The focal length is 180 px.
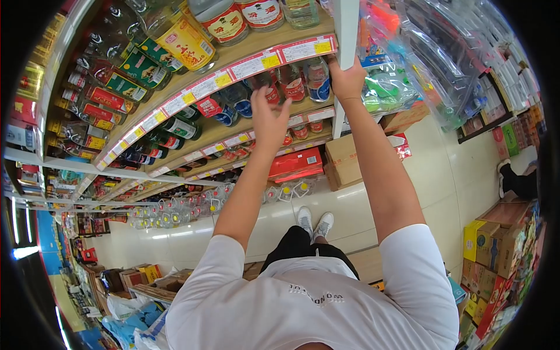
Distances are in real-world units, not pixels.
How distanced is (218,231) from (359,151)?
0.35 m

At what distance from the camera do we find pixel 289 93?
477mm

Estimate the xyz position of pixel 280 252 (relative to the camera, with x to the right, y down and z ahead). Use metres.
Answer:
(0.006, 0.363, 0.799)

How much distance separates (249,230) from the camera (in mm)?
398

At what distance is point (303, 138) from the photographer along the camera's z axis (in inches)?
32.43

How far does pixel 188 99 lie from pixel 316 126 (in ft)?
1.81

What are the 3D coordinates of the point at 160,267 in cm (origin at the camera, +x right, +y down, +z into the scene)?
(-174.6, 135.0, 196.1)

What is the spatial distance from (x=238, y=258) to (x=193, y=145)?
489 mm

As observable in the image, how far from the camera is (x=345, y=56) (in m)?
0.27

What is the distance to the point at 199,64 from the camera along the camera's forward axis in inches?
10.02

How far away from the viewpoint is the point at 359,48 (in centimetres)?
37.5

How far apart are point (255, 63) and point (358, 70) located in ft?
0.69

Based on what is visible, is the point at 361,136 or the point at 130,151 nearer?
the point at 361,136

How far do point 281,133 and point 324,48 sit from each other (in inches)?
8.03

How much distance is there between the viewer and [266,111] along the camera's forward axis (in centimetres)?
35.7

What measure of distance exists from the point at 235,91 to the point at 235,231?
1.196 ft

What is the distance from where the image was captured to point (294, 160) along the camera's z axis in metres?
0.95

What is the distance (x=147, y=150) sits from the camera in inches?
24.24

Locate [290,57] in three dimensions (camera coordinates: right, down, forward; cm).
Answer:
(2.0, -20.7, 26.5)
